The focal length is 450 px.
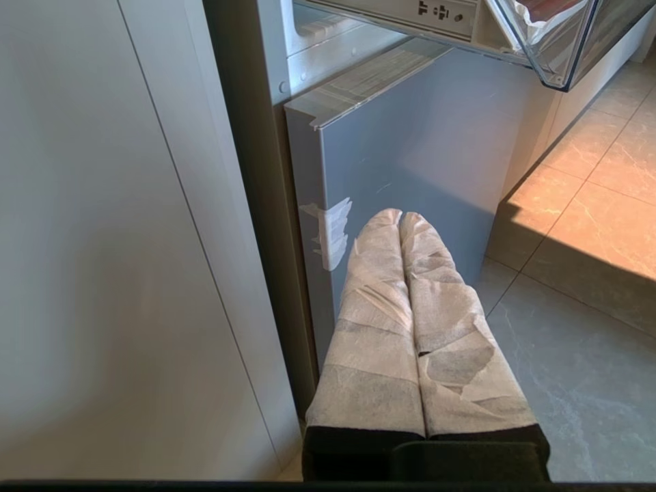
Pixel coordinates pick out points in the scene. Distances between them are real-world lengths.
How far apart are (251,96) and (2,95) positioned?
0.21 metres

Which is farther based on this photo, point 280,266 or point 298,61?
point 280,266

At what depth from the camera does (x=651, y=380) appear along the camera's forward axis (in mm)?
1048

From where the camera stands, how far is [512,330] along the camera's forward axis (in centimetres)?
118.0

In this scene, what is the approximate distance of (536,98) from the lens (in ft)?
3.88

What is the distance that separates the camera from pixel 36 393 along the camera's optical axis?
0.40 metres

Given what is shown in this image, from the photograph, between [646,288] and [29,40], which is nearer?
[29,40]

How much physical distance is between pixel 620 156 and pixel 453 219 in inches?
53.98

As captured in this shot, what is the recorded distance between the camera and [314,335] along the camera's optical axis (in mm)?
711

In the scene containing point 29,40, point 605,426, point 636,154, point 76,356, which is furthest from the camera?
point 636,154

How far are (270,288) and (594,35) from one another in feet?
1.64

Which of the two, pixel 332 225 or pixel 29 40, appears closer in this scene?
pixel 29 40

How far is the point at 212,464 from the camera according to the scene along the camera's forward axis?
0.69 m

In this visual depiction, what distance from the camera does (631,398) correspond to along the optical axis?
101.8cm

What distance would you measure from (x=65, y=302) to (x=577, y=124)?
2.15m

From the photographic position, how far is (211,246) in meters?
0.49

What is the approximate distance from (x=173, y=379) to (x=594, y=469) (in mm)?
905

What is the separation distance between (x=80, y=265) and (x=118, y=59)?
167 millimetres

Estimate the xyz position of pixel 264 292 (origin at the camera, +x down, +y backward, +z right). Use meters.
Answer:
(0.063, -0.608, -0.084)

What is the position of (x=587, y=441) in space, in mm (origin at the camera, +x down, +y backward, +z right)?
(442, -955, 584)

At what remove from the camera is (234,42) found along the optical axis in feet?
1.35

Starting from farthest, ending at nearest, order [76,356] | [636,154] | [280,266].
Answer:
[636,154] > [280,266] > [76,356]

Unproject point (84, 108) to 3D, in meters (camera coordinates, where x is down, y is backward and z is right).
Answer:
(-0.098, -0.332, -0.173)
